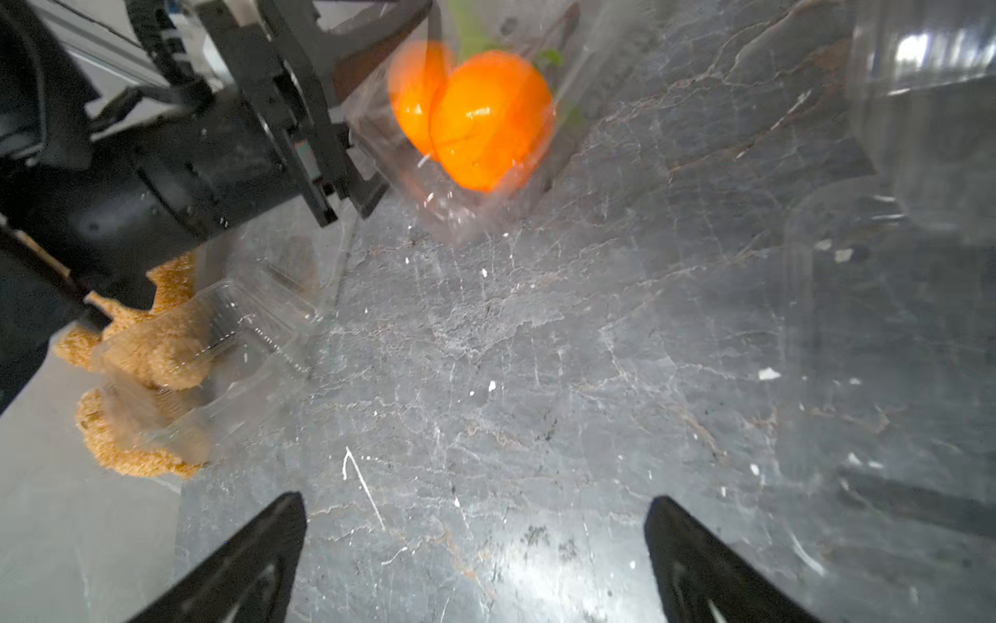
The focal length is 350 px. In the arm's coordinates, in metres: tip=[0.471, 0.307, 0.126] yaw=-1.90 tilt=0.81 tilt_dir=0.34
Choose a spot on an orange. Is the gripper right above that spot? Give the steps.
Orange: at (493, 109)
Going straight down, the gripper lands at: (592, 441)
Gap right in the picture ≈ -0.019 m
Gap up in the picture ≈ 0.143 m
Picture right, in the arm's axes = (cos(yaw), sin(yaw)) = (cos(-1.90), sin(-1.90)) = (-0.323, -0.946)
Picture up, in the arm's axes = (-sin(yaw), cos(yaw)) = (0.946, -0.323)
Move = gap right × picture right + gap up × picture up = -0.019 × (-0.323, -0.946) + 0.143 × (0.946, -0.323) = (0.141, -0.028) m
Target = tip + move = (0.471, 0.307) + (0.141, -0.028) = (0.612, 0.279) m
Distance to move = √(0.141² + (-0.028)²) = 0.144 m
Lined up (within 0.02 m)? 0.144 ≥ 0.02, so no
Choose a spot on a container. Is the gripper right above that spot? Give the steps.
Container: at (582, 42)
Going straight down, the gripper lands at: (592, 441)
Gap right in the picture ≈ 0.006 m (measured parallel to the ground, though from here the point appears left of the landing spot)
Gap up in the picture ≈ 0.209 m
Picture right, in the arm's axes = (cos(yaw), sin(yaw)) = (cos(-1.90), sin(-1.90)) = (-0.323, -0.946)
Picture up, in the arm's axes = (-sin(yaw), cos(yaw)) = (0.946, -0.323)
Move = gap right × picture right + gap up × picture up = 0.006 × (-0.323, -0.946) + 0.209 × (0.946, -0.323) = (0.196, -0.073) m
Target = tip + move = (0.471, 0.307) + (0.196, -0.073) = (0.667, 0.234) m
Distance to move = √(0.196² + (-0.073)²) = 0.209 m
Lined up (within 0.02 m)? 0.209 ≥ 0.02, so no
